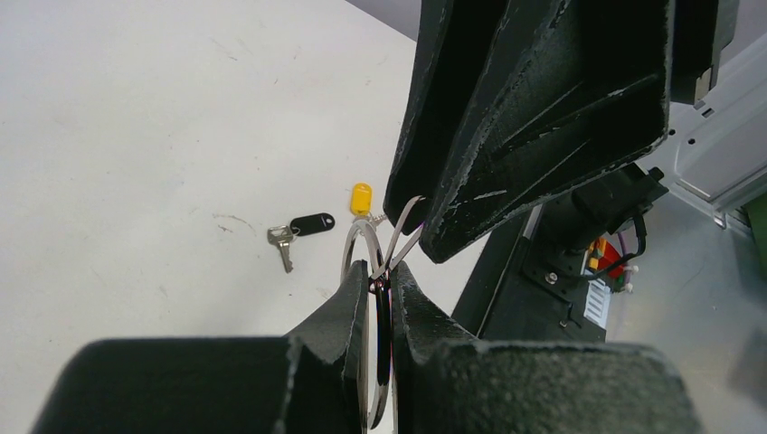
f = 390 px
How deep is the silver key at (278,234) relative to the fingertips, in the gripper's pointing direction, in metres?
0.159 m
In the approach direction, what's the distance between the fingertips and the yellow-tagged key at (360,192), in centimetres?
23.4 cm
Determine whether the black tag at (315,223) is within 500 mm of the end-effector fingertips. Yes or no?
Yes
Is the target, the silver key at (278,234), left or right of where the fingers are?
Left
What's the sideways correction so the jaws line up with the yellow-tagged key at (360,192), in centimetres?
3.2 cm to the left
